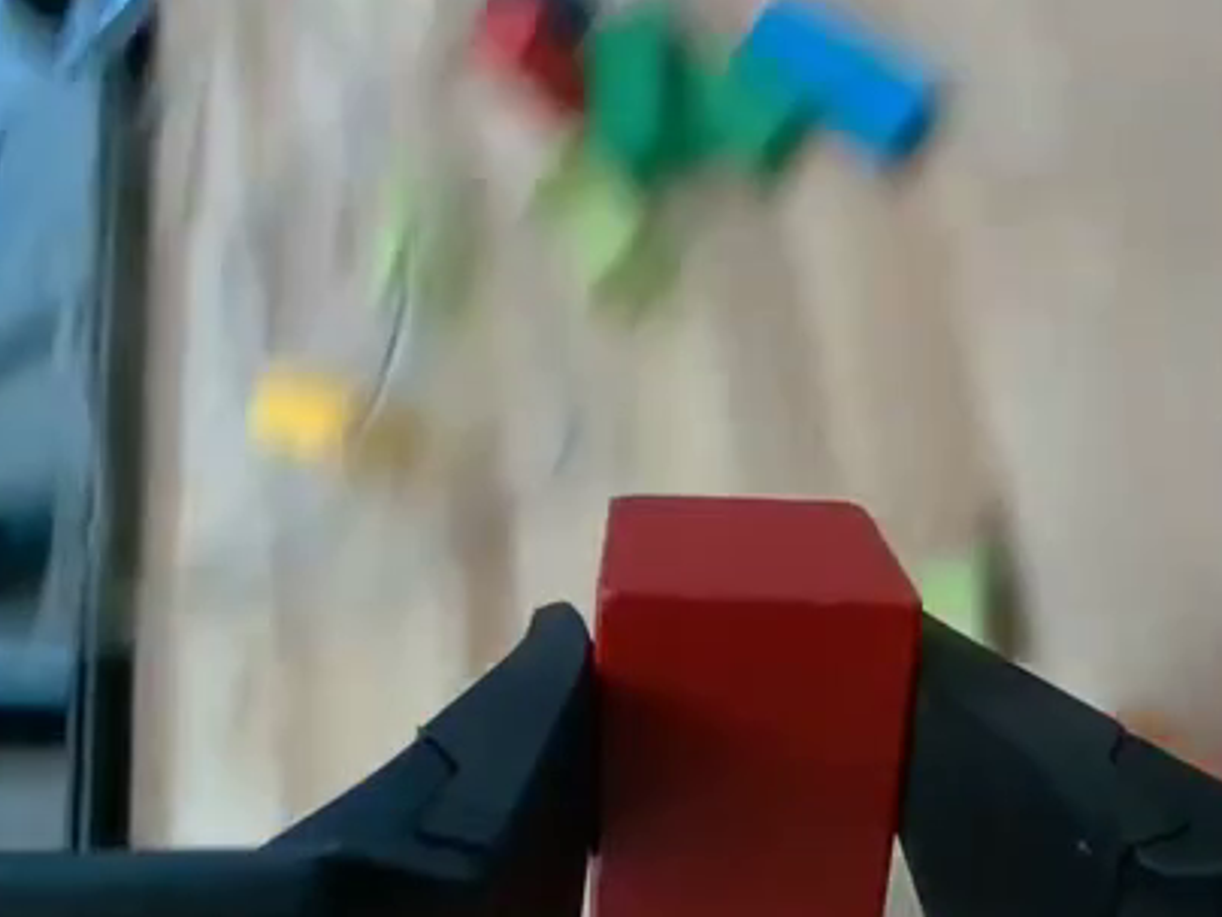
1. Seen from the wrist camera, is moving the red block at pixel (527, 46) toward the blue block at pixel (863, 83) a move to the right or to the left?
Right.
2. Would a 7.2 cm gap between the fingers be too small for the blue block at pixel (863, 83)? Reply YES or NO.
NO.
